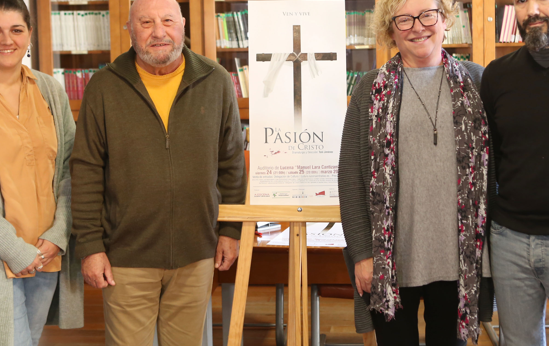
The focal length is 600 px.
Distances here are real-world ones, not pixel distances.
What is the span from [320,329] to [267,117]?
166 centimetres

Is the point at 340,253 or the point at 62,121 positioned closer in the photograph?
the point at 62,121

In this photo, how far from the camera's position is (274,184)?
203 centimetres

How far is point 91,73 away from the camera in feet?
13.5

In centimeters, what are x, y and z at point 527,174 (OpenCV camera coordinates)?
(68, 0, 160)

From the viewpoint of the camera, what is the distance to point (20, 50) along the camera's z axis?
1916 millimetres

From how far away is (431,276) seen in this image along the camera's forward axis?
1.70 m

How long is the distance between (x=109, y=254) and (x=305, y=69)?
865mm

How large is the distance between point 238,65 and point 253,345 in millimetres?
1870

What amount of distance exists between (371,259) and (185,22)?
257 centimetres

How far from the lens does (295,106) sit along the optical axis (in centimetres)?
199

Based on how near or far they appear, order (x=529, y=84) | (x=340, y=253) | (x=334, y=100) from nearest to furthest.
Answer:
(x=529, y=84)
(x=334, y=100)
(x=340, y=253)

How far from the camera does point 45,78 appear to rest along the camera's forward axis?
2.05m

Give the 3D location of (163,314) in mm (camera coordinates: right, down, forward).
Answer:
(-363, 462, 1988)

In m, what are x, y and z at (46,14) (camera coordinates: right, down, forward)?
(-1.56, -1.08, 4.09)

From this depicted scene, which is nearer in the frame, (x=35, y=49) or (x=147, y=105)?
(x=147, y=105)

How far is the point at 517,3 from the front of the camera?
1.66 meters

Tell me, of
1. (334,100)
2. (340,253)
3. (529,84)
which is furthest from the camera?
(340,253)

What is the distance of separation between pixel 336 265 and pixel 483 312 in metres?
0.83

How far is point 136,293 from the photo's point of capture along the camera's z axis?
1.91 meters

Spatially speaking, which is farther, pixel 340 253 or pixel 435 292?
pixel 340 253

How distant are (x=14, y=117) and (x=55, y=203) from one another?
305 mm

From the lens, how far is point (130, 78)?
73.4 inches
